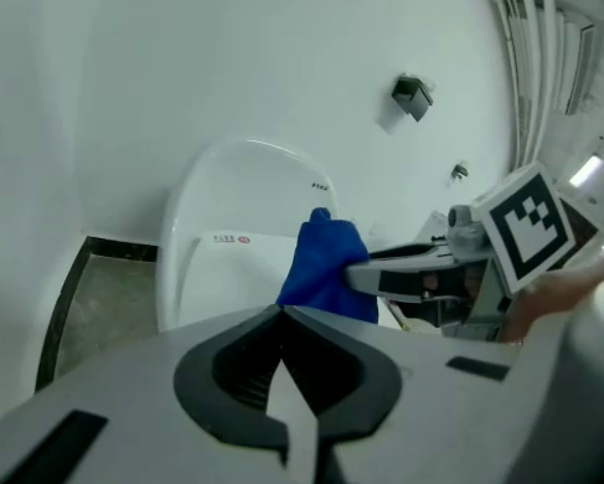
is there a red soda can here No
Okay, point x=375, y=211 versus the cloth: which one's closer to the camera? Write can't see it for anything that's not in the picture. The cloth is nearer the lens.
